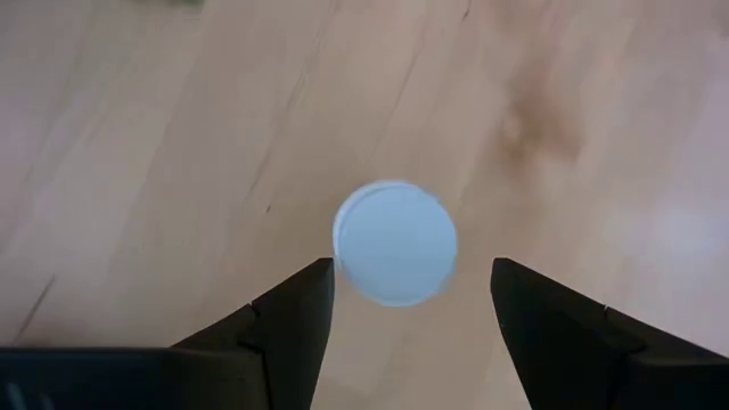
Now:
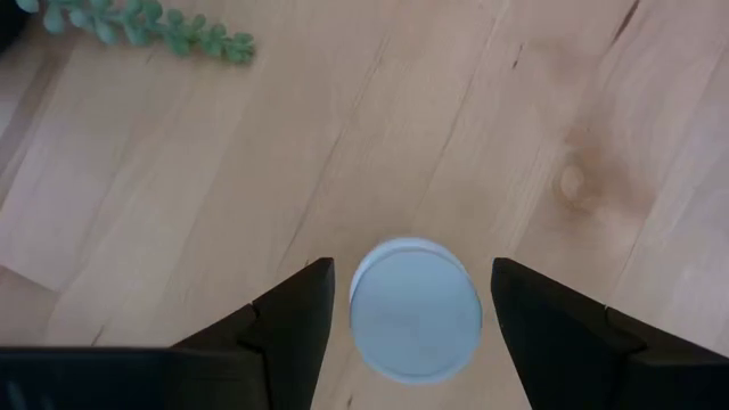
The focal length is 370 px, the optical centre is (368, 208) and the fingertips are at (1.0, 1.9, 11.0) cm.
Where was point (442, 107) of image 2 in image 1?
[397, 57]
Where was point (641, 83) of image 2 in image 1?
[575, 40]
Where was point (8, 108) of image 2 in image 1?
out of view
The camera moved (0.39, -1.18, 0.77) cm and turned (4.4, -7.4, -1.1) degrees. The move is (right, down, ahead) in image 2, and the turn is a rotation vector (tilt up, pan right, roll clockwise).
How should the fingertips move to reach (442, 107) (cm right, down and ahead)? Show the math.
Match in image 1: (397, 57)
Lens distortion: small
With the camera's turn undone = (397, 57) rotated by (-4.4, 7.4, 1.1) degrees = (447, 88)
Parallax in y = 88 - 107 = -19 px
Pixels from centre = 88 - 208 = -120 px
Depth = (focal length * move down - pixels from centre * move ahead) / parallax = (370 * (-1.18) - (-120) * 0.77) / (-19) = (-436.6 - (-92.4)) / (-19) = -344.2 / (-19) = 18.1 cm
Right of the camera = (x - centre x) * depth / focal length = (442 - 368) * 18.1 / 370 = 3.6 cm
Down from the camera = (y - centre y) * depth / focal length = (107 - 208) * 18.1 / 370 = -4.9 cm
From the fingertips = (right, down, depth) - fingertips = (3.6, -4.9, 18.1) - (1.0, 1.9, 11.0) = (2.6, -6.8, 7.1) cm
If I closed now, would that point be between the fingertips? no
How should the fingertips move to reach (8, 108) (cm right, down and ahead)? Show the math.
Match in image 1: out of view, so can't triangulate
Estimated depth: about 19.0 cm
Right of the camera: about -18.7 cm
Down from the camera: about -5.2 cm
From the fingertips = (right, down, depth) - fingertips = (-18.7, -5.2, 19.0) - (1.0, 1.9, 11.0) = (-19.7, -7.1, 8.0) cm
If I closed now, would that point be between the fingertips? no
